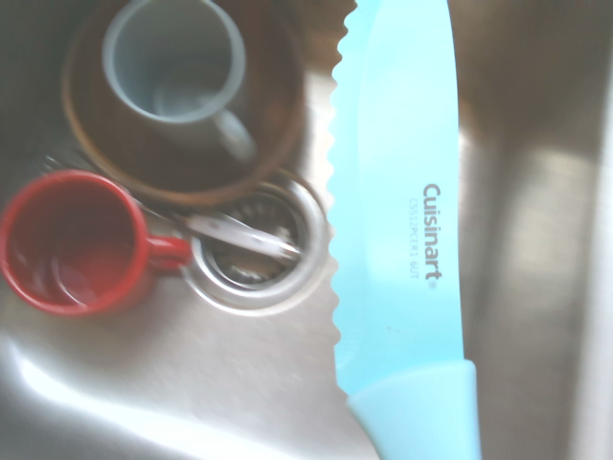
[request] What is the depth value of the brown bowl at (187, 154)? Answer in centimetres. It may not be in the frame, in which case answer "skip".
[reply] Its depth is about 44.7 centimeters.
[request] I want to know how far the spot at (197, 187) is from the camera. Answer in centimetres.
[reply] 43.9 centimeters from the camera.
